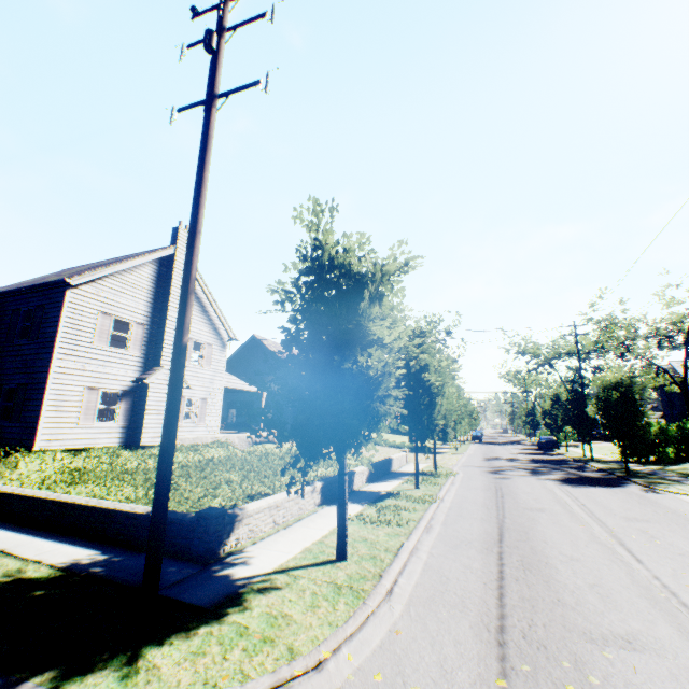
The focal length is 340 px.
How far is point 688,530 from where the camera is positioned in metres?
9.67

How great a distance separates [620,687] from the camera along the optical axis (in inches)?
149

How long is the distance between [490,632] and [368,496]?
8.30 meters

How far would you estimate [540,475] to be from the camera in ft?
65.3

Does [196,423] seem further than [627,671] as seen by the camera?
Yes

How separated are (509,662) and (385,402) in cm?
428

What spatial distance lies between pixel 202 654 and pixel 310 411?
12.0ft

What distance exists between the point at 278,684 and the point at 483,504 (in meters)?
10.7

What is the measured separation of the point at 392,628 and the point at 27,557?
281 inches

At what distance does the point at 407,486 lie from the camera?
1513 centimetres

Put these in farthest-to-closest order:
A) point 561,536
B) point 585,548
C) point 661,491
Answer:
point 661,491 > point 561,536 > point 585,548

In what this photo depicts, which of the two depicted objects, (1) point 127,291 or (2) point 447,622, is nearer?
(2) point 447,622

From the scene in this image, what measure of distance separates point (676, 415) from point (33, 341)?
57751 mm

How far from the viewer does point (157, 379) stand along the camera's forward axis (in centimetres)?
1792

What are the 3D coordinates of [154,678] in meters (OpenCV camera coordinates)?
(-2.01, 3.53, 3.64)

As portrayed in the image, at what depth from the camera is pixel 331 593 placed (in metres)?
5.52

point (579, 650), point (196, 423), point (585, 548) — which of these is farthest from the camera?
point (196, 423)

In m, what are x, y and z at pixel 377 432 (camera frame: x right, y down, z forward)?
(0.66, 1.76, 6.93)

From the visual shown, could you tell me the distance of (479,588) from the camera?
19.8ft

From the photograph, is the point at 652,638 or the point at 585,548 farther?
the point at 585,548

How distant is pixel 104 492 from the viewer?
11828 mm

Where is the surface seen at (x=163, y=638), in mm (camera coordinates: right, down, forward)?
(-2267, 3679, 4305)

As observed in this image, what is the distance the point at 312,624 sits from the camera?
4.66 metres
